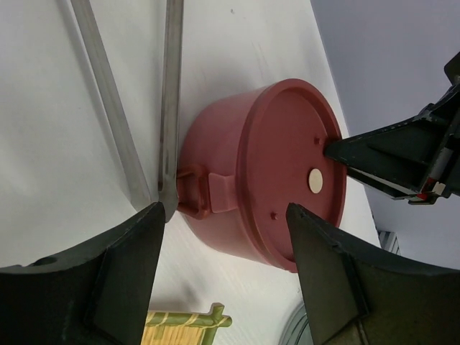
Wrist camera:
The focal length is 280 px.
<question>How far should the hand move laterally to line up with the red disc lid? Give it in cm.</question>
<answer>4.0 centimeters right</answer>
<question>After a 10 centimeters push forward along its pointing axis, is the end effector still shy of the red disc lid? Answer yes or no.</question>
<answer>No</answer>
